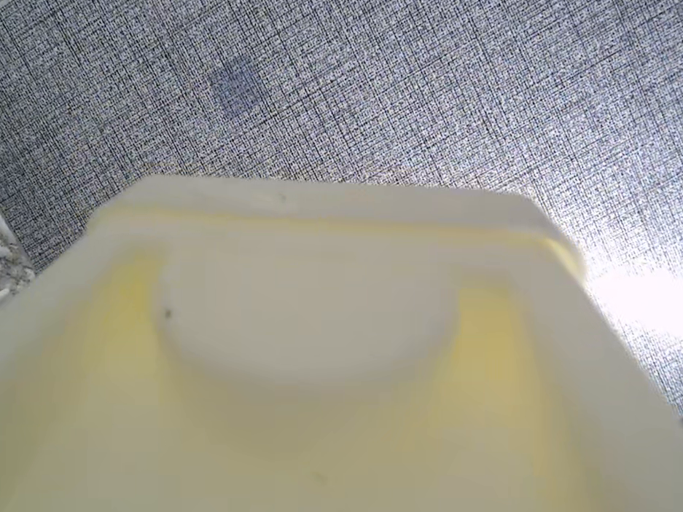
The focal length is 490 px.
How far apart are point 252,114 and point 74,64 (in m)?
0.25

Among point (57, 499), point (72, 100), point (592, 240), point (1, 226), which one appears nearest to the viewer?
point (57, 499)

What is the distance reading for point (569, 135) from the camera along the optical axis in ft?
2.31

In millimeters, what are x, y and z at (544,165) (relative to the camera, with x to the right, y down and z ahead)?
(261, -118, 711)

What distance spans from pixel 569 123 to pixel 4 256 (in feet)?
2.42

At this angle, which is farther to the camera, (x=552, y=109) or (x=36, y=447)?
(x=552, y=109)

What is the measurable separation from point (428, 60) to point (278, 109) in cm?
20.3

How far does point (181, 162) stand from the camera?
636 mm

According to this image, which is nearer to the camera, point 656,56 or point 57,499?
point 57,499

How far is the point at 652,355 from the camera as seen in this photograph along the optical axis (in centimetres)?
79.7

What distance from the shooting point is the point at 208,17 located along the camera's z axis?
0.59 m

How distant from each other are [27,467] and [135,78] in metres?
0.63

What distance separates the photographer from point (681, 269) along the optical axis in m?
0.77

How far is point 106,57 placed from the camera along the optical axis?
0.59m

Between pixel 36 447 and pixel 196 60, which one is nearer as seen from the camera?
pixel 36 447

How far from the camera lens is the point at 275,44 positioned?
0.62 metres

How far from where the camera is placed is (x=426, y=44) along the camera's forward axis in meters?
0.65

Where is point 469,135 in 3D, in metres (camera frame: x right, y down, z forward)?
(0.163, -0.154, 0.686)

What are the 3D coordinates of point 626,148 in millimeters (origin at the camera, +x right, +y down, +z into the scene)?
(364, -139, 721)

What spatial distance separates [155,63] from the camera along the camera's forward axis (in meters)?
0.60

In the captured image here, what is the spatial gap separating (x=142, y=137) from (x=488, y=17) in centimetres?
47.8

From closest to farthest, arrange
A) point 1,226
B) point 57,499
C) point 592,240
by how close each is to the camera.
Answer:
point 57,499 → point 1,226 → point 592,240

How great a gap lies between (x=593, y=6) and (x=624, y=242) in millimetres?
295
